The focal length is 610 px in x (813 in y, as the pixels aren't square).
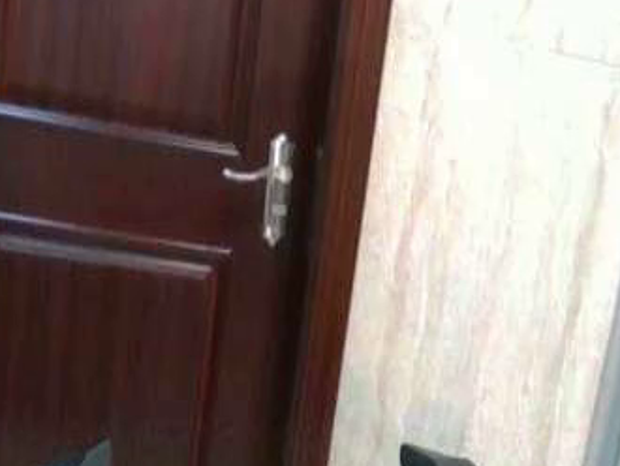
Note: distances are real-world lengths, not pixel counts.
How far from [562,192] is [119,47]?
2.531 feet

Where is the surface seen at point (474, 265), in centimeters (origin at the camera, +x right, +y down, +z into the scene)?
(27.3, 4.2, 107.5)

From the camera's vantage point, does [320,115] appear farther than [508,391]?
No

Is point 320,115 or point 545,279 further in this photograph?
point 545,279

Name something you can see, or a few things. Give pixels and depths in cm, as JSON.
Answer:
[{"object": "metal handle", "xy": [275, 177], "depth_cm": 104.5}, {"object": "dark wooden door", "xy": [123, 213], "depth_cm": 100.3}]

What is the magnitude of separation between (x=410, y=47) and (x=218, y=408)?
56.7 cm

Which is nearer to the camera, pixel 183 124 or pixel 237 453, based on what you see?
pixel 183 124

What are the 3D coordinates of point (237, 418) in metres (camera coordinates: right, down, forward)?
(-0.134, 0.253, 1.096)

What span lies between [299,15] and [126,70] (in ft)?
0.980

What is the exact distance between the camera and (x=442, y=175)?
1042mm

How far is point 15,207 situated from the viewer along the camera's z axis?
95.6 cm

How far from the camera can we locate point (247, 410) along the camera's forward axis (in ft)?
3.604

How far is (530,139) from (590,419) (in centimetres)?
40.9

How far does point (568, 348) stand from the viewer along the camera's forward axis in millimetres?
1141

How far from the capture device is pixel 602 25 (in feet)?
3.563

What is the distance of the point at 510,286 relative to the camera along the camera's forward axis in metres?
1.097

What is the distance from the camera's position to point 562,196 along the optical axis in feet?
3.621

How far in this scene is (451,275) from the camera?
41.98 inches
